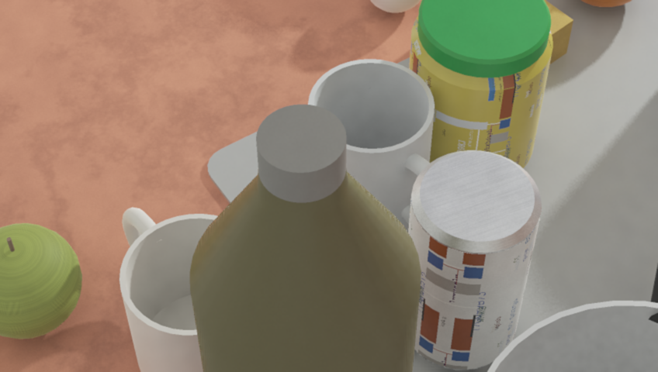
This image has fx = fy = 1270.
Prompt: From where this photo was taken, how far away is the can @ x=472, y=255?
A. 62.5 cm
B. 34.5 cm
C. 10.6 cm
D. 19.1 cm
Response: A

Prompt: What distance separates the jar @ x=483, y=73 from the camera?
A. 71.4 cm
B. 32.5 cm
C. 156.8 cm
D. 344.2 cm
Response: A

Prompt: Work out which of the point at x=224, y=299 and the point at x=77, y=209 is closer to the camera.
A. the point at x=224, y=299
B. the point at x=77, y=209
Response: A

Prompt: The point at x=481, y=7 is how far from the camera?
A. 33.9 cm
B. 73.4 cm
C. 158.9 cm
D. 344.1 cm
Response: B

